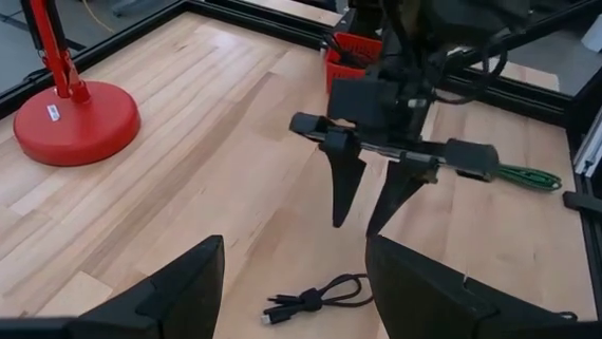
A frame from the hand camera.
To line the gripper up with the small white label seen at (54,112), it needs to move 28.2cm left.
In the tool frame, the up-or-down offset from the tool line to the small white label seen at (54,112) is 0.5cm up.
